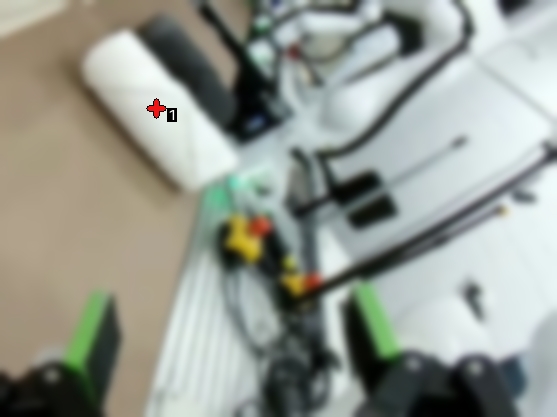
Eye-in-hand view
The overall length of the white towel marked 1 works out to 21 centimeters.
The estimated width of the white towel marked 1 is 9 centimeters.
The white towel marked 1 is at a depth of 46 centimeters.
